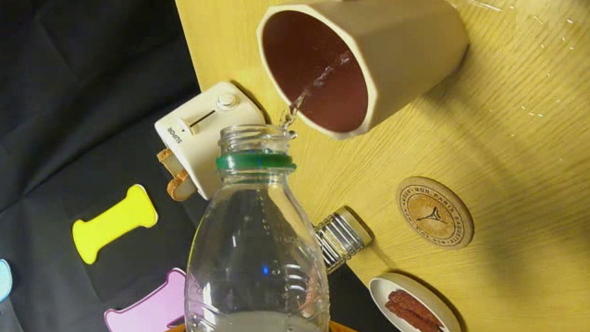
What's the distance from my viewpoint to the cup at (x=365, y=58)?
Its depth is about 0.085 m.
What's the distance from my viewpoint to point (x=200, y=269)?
Its depth is about 0.100 m.
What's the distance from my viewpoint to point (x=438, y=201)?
Its depth is about 0.258 m.
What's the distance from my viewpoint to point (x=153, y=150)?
Its depth is about 0.860 m.
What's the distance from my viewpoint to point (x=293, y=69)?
Its depth is about 0.138 m.
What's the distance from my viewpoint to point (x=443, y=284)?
Its depth is about 0.311 m.
